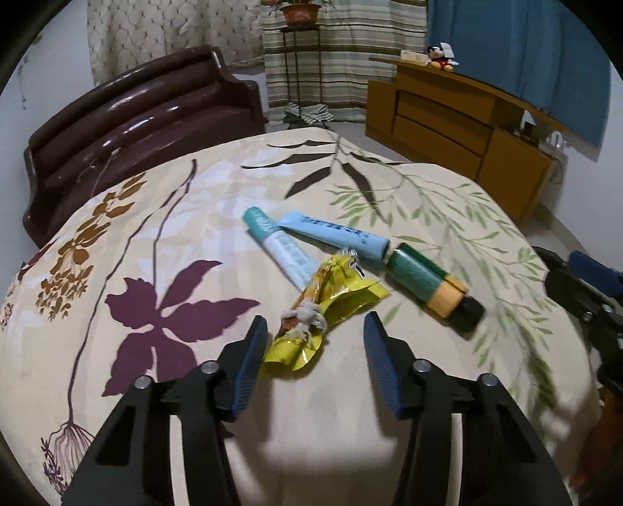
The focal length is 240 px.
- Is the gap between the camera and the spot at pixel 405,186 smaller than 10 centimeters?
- nope
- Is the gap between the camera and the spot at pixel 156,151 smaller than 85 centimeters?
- nope
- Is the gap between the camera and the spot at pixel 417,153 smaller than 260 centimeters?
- yep
